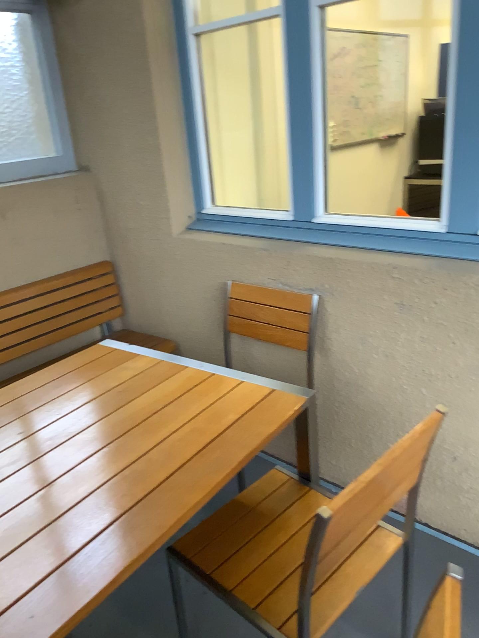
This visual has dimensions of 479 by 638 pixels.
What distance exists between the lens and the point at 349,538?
1032 mm

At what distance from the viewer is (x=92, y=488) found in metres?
1.18

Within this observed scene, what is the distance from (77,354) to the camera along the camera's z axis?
1898 mm

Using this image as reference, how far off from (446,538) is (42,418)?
45.4 inches

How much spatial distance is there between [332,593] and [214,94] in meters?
2.32

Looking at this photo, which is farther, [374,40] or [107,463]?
[374,40]

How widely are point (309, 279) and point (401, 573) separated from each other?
1018mm

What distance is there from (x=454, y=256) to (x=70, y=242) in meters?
1.82

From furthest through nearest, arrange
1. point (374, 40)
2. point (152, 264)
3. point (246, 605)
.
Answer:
point (374, 40) → point (152, 264) → point (246, 605)

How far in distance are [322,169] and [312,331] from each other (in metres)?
0.62

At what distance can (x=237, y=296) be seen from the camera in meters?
2.17

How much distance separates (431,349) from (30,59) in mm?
2421

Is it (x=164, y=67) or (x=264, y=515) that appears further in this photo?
(x=164, y=67)

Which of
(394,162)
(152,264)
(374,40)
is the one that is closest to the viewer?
(152,264)

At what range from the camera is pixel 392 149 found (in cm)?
404

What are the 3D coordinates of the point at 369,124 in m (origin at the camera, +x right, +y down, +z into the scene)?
(0.93, -1.34, 3.78)

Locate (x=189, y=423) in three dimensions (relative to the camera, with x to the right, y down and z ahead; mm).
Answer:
(-129, 296, 1402)

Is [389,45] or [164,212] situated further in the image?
[389,45]

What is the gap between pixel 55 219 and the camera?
2.59m

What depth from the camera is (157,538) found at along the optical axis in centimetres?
105

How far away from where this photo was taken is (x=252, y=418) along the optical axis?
4.59 ft

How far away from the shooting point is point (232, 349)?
2359 millimetres

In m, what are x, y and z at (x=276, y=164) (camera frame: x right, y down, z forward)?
(0.23, -0.87, 3.12)
